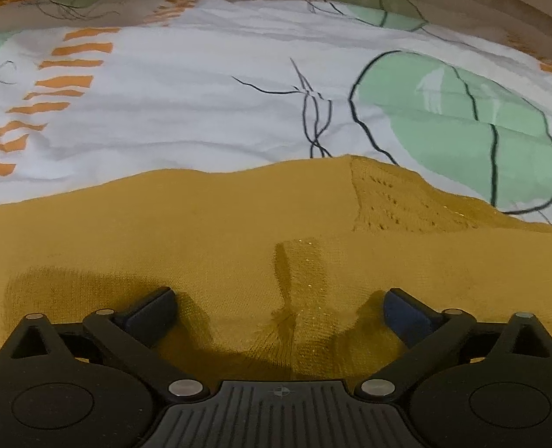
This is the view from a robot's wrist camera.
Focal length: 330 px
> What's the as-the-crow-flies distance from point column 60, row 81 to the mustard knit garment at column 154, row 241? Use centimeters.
Looks like 27.2 centimeters.
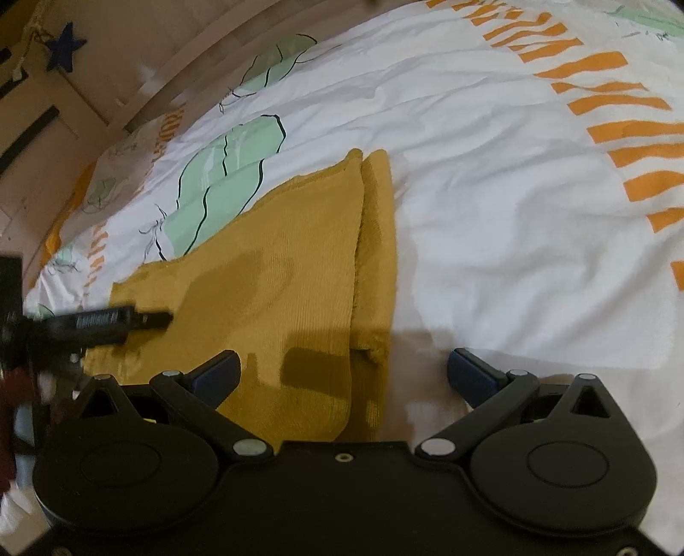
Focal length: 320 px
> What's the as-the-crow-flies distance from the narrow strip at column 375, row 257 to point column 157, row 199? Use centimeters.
Looks like 46.2 centimeters.
